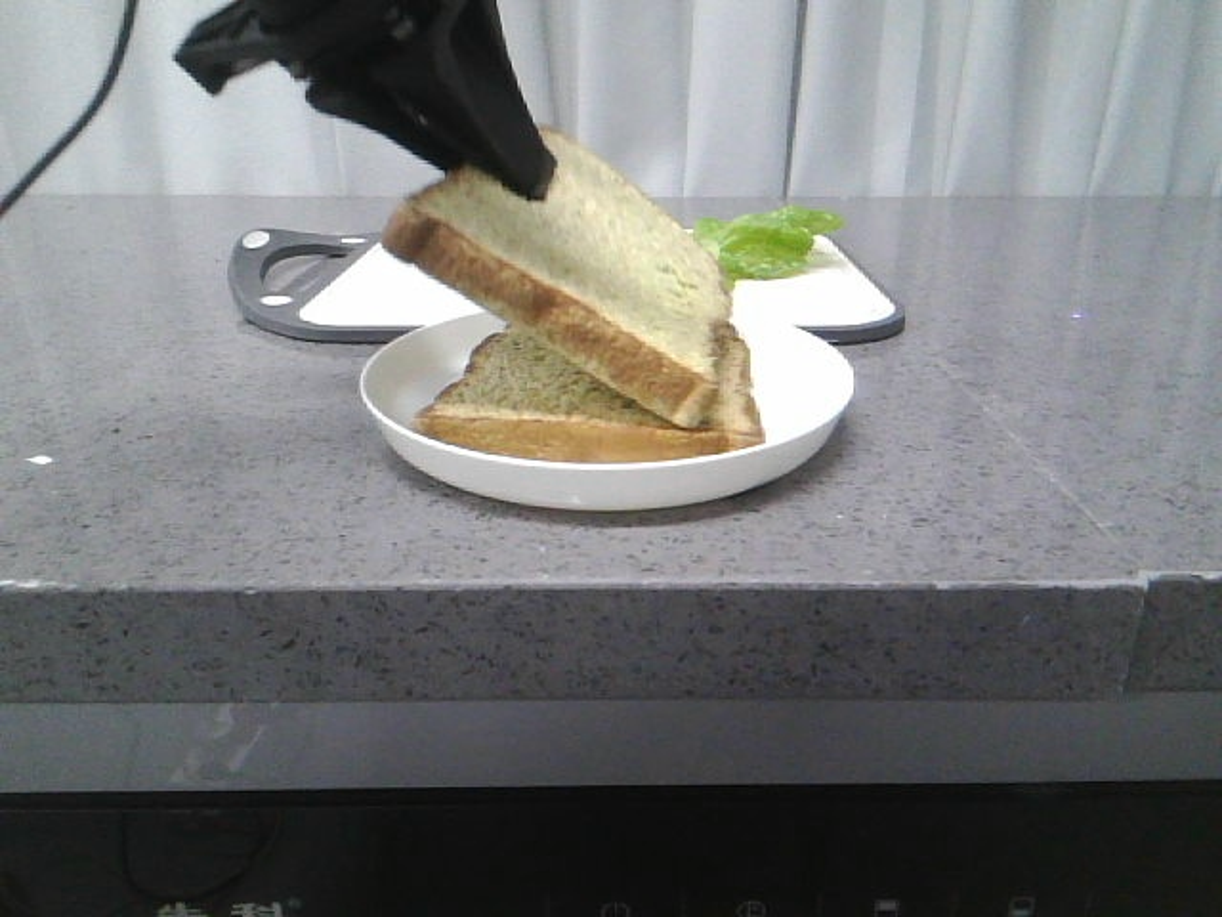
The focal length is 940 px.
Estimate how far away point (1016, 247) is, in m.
0.89
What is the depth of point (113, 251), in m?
0.87
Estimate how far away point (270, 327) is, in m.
0.47
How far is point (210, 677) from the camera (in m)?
0.27
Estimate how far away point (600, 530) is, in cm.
28.7
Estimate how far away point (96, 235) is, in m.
0.86
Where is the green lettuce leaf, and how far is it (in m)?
(764, 241), 0.546 m
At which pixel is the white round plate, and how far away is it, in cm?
(802, 386), 37.9 cm
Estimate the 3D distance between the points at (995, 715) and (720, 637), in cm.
10.5
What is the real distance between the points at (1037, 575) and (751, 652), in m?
0.08
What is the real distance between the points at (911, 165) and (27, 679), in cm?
79.8
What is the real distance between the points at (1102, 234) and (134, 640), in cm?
86.5
